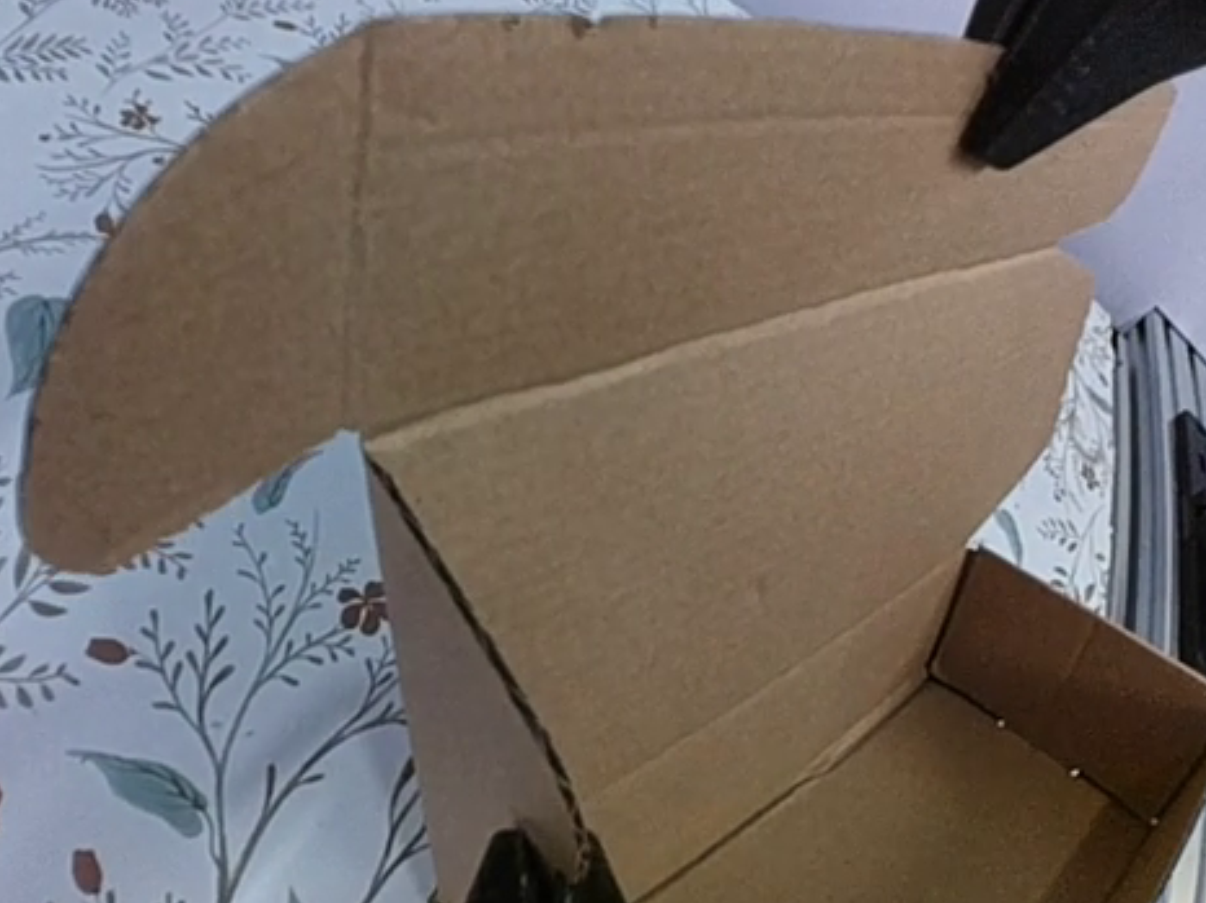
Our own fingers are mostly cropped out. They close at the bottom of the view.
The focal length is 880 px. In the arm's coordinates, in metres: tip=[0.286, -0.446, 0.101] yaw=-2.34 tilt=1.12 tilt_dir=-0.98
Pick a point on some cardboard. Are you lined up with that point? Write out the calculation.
Cardboard: at (668, 311)
Where the gripper would land if lowered straight down: (546, 871)
Gap right in the picture ≈ 0.006 m
Gap up in the picture ≈ 0.064 m
Picture right, in the arm's axes = (cos(yaw), sin(yaw)) = (cos(-2.34), sin(-2.34)) = (-0.696, -0.718)
Picture up, in the arm's axes = (-sin(yaw), cos(yaw)) = (0.718, -0.696)
Move = gap right · picture right + gap up · picture up = 0.006 · (-0.696, -0.718) + 0.064 · (0.718, -0.696) = (0.042, -0.049) m
New position = tip + move = (0.286, -0.446) + (0.042, -0.049) = (0.328, -0.495) m
Length of the move = √(0.042² + (-0.049)²) = 0.065 m
Lined up (within 0.02 m)? 0.065 ≥ 0.02, so no
